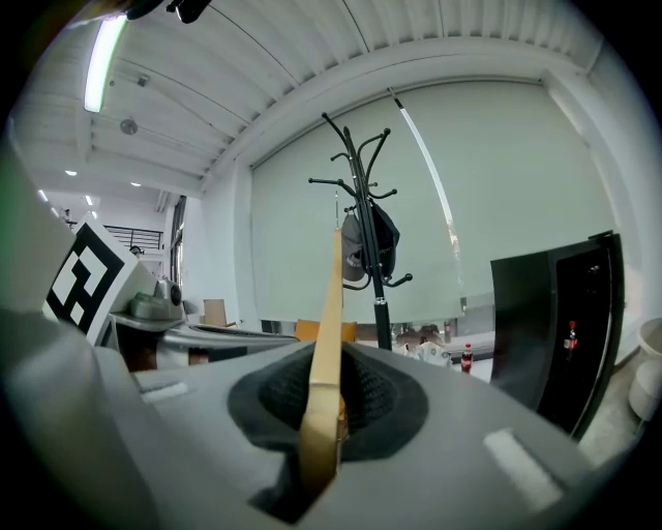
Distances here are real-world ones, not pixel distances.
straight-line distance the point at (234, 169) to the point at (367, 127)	159.1 cm
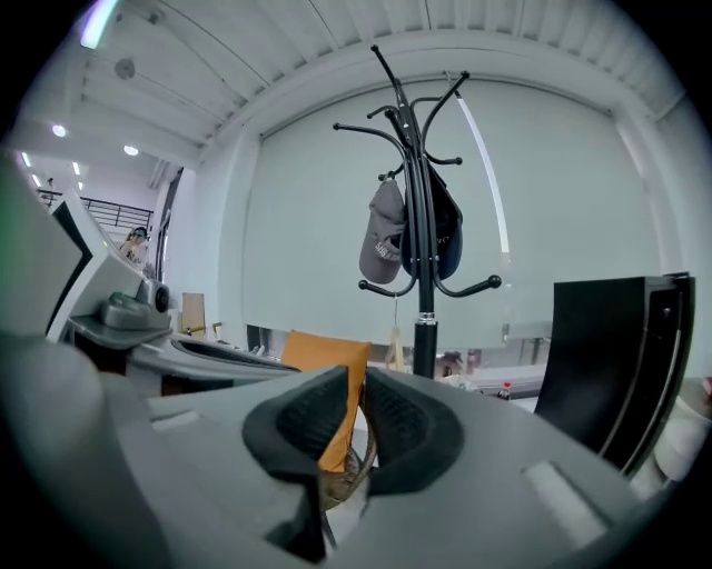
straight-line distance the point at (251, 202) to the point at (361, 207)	103.5 cm
